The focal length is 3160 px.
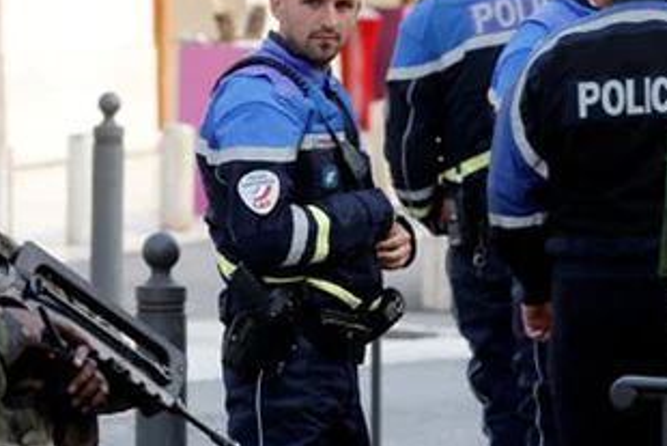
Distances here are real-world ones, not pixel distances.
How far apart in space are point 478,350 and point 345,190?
176cm

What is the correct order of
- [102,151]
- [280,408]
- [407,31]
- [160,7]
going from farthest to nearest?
1. [160,7]
2. [102,151]
3. [407,31]
4. [280,408]

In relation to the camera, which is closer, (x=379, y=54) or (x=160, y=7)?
(x=379, y=54)

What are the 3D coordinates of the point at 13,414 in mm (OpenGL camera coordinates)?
(-523, -314, -5180)

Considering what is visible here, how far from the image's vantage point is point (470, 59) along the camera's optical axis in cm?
827

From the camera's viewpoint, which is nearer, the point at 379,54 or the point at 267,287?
the point at 267,287

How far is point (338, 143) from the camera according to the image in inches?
270

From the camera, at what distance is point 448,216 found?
843 cm

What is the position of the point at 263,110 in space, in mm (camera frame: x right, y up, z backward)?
(-148, 237, -6716)

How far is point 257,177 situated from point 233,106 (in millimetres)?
180

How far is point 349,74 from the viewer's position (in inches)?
1062

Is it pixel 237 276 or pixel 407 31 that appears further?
pixel 407 31

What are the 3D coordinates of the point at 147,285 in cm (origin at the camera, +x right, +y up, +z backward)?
(-50, -17, -848)

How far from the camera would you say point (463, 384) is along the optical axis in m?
14.8

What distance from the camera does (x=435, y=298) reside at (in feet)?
59.2

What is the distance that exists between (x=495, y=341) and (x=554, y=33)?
55.8 inches

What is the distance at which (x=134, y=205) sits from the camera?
25.0m

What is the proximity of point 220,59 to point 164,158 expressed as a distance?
3.47m

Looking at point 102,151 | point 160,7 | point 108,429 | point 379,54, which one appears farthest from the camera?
point 160,7

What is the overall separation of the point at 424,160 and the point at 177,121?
18090 millimetres

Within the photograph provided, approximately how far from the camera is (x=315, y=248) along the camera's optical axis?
6.71m

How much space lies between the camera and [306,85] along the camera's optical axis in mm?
6806

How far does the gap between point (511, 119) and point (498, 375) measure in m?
1.36
